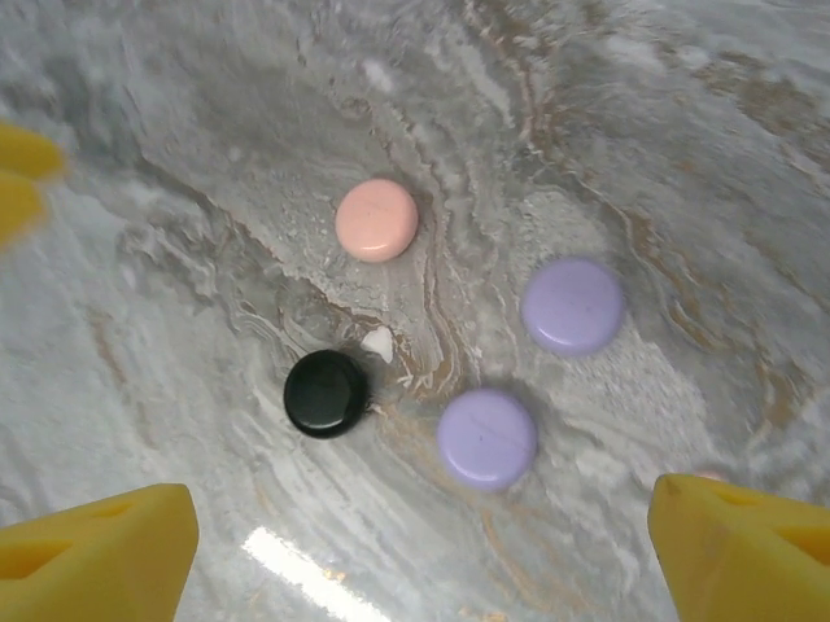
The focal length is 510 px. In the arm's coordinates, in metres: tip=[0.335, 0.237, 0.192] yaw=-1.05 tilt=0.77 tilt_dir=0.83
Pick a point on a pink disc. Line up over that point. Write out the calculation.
Pink disc: pixel (378, 219)
Going straight down, the gripper lands at: (517, 474)
Error right in the image ~ -0.068 m
Error up in the image ~ 0.139 m
Image right, in the arm's axes = (cos(yaw), sin(yaw)) = (cos(-1.05), sin(-1.05)) = (0.498, -0.867)
Image up, in the arm's axes = (-sin(yaw), cos(yaw)) = (0.867, 0.498)
Move = error right * image right + error up * image up = -0.068 * (0.498, -0.867) + 0.139 * (0.867, 0.498) = (0.087, 0.128) m
Target = tip + move = (0.335, 0.237) + (0.087, 0.128) = (0.422, 0.365) m
Length of the move = sqrt(0.087**2 + 0.128**2) = 0.155 m
Lined up before the move (within 0.02 m)? 0.155 >= 0.02, so no
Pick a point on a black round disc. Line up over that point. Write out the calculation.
Black round disc: pixel (326, 393)
Going straight down, the gripper lands at: (517, 474)
Error right in the image ~ -0.099 m
Error up in the image ~ 0.043 m
Image right, in the arm's axes = (cos(yaw), sin(yaw)) = (cos(-1.05), sin(-1.05)) = (0.498, -0.867)
Image up, in the arm's axes = (-sin(yaw), cos(yaw)) = (0.867, 0.498)
Move = error right * image right + error up * image up = -0.099 * (0.498, -0.867) + 0.043 * (0.867, 0.498) = (-0.012, 0.107) m
Target = tip + move = (0.335, 0.237) + (-0.012, 0.107) = (0.323, 0.344) m
Length of the move = sqrt((-0.012)**2 + 0.107**2) = 0.108 m
Lined up before the move (within 0.02 m)? 0.108 >= 0.02, so no
